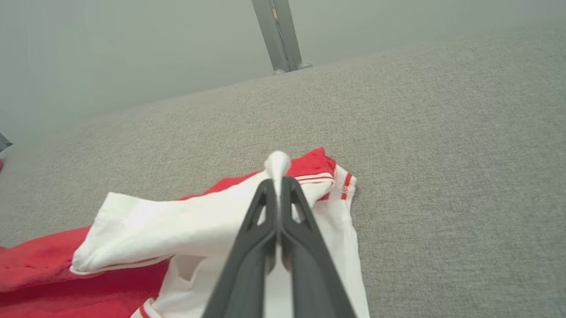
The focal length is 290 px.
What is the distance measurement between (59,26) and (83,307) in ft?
2.50

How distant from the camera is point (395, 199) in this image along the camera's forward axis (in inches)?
8.07

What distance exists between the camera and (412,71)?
1.061ft

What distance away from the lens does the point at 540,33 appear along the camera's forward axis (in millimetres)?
331

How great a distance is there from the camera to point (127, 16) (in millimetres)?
660

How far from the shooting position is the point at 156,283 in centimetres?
19.6

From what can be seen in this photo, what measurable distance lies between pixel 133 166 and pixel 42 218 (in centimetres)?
11.0

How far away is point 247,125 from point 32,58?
2.598 ft

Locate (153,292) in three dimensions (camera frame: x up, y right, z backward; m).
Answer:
(-0.092, -0.088, -0.193)

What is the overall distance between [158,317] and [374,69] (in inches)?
13.02

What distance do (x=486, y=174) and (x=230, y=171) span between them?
19.8 cm

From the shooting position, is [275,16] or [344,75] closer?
[344,75]

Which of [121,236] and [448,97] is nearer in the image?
[121,236]

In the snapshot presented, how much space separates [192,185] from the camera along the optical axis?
0.27 m

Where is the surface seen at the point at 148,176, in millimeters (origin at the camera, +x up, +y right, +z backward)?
(-18, -140, -297)

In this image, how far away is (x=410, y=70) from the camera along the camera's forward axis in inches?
12.98

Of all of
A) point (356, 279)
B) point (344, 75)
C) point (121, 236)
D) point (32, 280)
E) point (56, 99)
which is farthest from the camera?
point (56, 99)

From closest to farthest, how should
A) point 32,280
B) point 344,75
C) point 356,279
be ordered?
point 356,279, point 32,280, point 344,75

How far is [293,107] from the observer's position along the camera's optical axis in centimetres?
32.6

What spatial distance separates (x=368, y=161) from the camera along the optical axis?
23.5cm

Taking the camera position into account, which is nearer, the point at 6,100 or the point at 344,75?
the point at 344,75

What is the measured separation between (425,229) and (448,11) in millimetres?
621

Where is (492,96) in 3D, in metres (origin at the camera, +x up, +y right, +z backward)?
(0.054, 0.182, -0.260)
